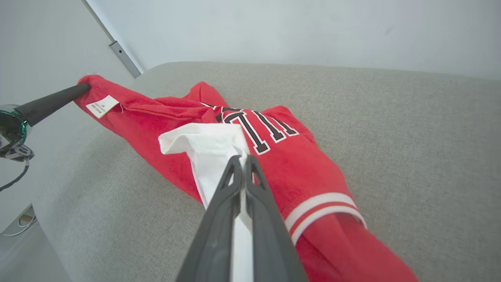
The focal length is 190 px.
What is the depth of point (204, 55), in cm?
68.0
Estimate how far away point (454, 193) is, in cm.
15.3
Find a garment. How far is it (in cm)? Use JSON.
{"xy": [300, 171], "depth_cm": 12.7}
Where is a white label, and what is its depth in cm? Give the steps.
Pixel: (100, 108)
Edge pixels: (92, 112), (111, 96)
Span in the image = √((111 - 92)² + (112 - 96)²) = 25 px
Physical span ≈ 2.9 cm
Distance from the camera = focal length × physical span / span in the image = 190 × 2.9 / 25 = 22.0 cm
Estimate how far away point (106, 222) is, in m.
0.25
